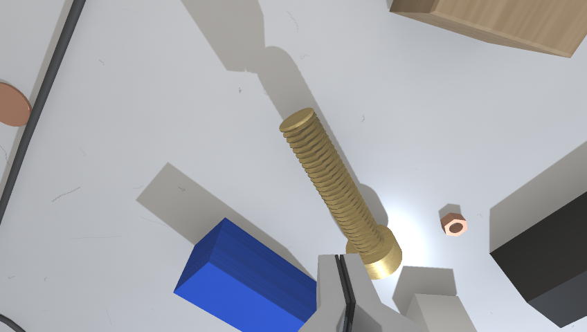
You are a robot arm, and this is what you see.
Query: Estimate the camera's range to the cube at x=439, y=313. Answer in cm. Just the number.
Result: 20.4
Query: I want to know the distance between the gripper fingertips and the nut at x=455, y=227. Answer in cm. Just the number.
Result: 10.9
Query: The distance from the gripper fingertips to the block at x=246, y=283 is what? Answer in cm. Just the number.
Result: 7.0
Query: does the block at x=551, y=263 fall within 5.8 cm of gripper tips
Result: nope
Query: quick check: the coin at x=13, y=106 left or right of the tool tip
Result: left
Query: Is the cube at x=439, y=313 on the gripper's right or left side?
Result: right
